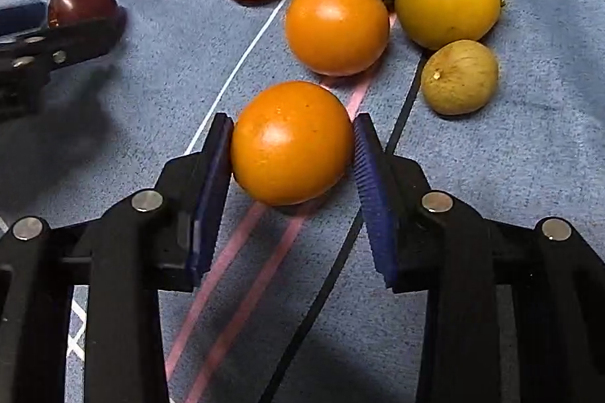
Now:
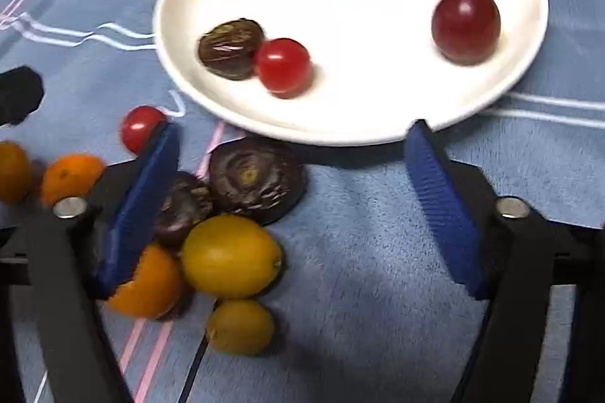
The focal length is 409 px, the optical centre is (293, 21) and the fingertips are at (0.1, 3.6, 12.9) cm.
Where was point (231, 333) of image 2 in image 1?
[463, 67]
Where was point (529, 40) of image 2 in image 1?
out of view
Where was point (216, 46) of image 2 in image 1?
out of view
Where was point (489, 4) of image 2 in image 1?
out of view
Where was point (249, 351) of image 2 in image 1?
[472, 98]
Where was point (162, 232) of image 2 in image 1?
out of view
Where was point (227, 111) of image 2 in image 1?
out of view
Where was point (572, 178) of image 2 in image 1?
out of view
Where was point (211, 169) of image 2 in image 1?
out of view
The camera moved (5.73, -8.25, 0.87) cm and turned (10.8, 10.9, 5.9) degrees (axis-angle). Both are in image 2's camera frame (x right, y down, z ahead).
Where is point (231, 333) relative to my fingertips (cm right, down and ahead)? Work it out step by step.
Same point in image 1: (463, 67)
Lens distortion: too large to triangulate
Depth by eye: about 11.9 cm
Right of the camera: about -2.4 cm
Down from the camera: about 11.7 cm
From the fingertips = (right, down, depth) - fingertips = (-2.4, 11.7, 11.9) - (0.1, 3.6, 12.9) = (-2.5, 8.1, -1.0) cm
Would the fingertips close on that exact spot? no
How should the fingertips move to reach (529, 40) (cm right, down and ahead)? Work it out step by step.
Same point in image 1: out of view, so can't triangulate
Depth by eye: about 19.4 cm
Right of the camera: about 12.7 cm
Down from the camera: about 1.0 cm
From the fingertips = (right, down, depth) - fingertips = (12.7, 1.0, 19.4) - (0.1, 3.6, 12.9) = (12.6, -2.6, 6.5) cm
Would the fingertips close on that exact spot? no
